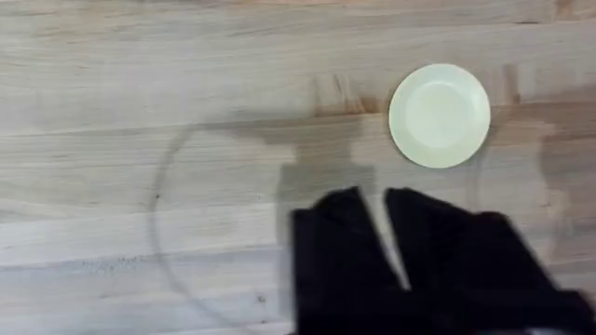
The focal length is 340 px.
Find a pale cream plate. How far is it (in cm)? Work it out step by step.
Pixel: (440, 107)
Opposite edges: (439, 64), (439, 167)
Apparent span = 167 - 64 = 103 px
True span ≈ 11.6 cm
Distance from the camera = focal length * true span / apparent span = 340 * 11.6 / 103 = 38.3 cm
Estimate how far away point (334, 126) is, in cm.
38.0
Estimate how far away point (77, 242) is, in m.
0.370
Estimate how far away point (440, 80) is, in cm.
38.0
